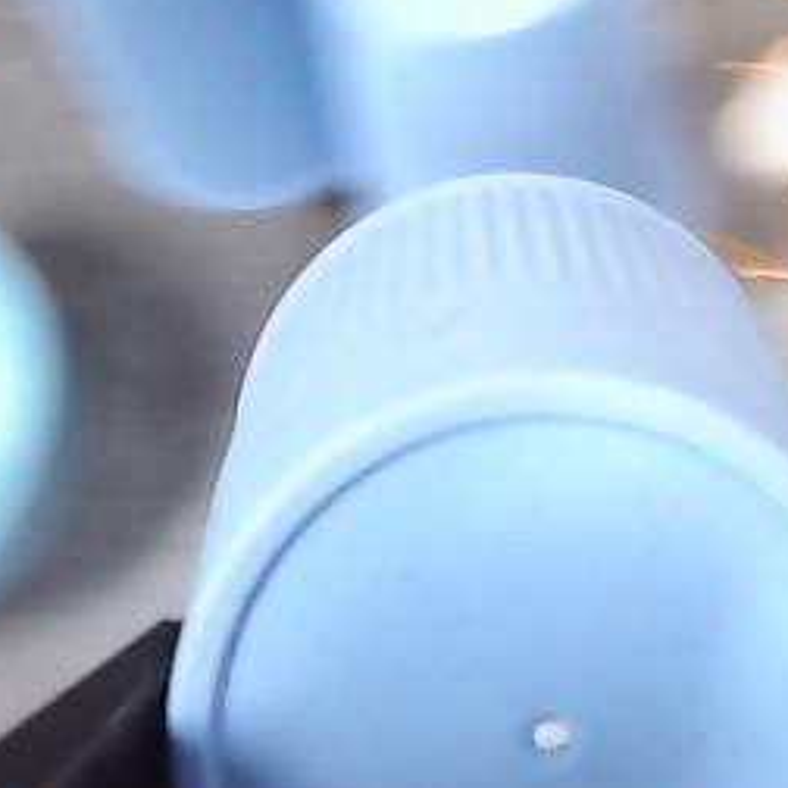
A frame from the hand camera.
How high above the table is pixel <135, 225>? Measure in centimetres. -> 0.0 centimeters
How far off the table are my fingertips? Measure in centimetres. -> 22.9 centimeters
